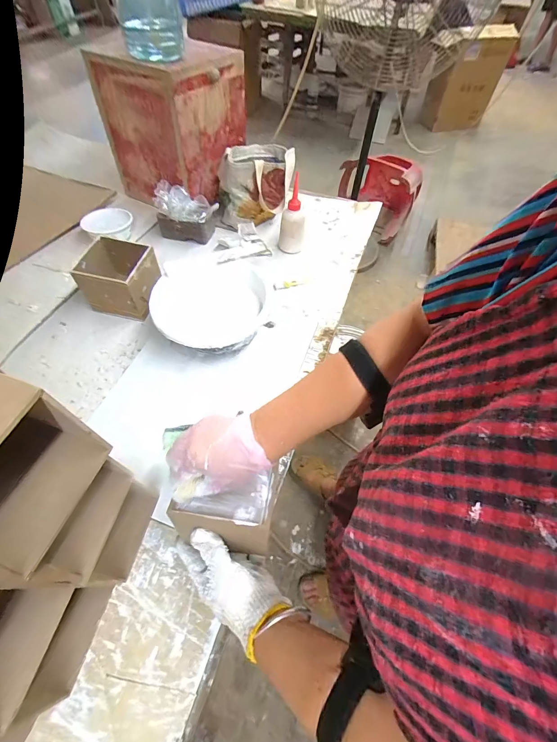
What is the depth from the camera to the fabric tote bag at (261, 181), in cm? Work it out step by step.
Edge pixels: (256, 144), (256, 225)
True size across the line of sight ≈ 21.2 cm
Size in the image = 225 − 144 = 81 px
Focal length ≈ 330 px
Depth = focal length × true size ÷ size in the image = 330 × 21.2 ÷ 81 = 86.4 cm
